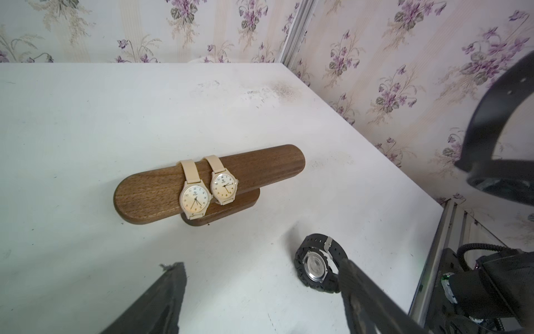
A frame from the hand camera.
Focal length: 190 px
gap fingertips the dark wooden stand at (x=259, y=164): 17.9 centimetres.
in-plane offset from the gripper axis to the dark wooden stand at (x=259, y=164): 0.6 centimetres left, 3.3 centimetres down.
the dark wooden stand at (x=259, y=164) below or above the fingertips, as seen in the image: Above.
